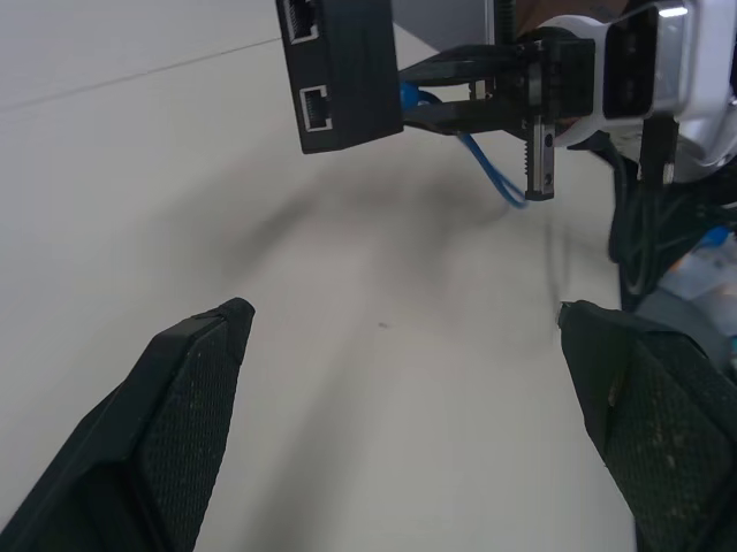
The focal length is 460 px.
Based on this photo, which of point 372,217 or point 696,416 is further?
point 372,217

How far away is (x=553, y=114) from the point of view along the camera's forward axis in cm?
20.3

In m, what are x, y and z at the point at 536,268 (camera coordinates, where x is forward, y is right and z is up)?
(0.342, 0.126, 0.007)

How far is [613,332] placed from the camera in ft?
0.26

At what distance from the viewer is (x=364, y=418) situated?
203mm

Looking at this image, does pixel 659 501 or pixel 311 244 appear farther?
pixel 311 244

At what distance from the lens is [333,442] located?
189 mm

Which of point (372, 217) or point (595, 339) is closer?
point (595, 339)

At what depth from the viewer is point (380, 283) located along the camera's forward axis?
0.26 m

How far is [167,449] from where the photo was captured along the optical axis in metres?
0.06

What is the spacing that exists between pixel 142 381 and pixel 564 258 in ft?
1.18

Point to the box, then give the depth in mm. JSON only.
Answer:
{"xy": [339, 69], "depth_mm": 155}

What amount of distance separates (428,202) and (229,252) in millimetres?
168

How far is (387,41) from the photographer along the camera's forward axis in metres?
0.17

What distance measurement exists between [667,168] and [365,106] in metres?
0.14

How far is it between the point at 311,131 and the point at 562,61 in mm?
115

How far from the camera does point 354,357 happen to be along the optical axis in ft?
0.73

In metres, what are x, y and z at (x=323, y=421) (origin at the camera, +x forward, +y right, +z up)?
(0.193, -0.019, -0.061)
